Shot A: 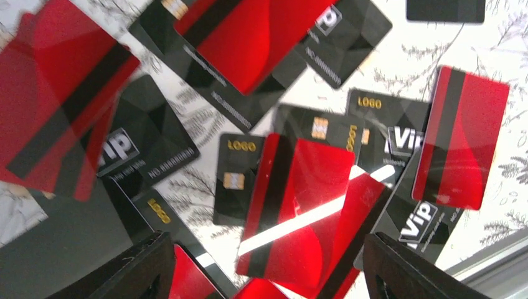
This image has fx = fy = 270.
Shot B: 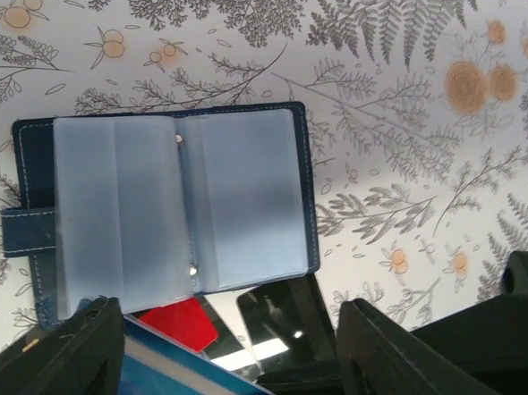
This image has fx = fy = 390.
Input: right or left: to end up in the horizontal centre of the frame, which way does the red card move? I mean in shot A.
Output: left
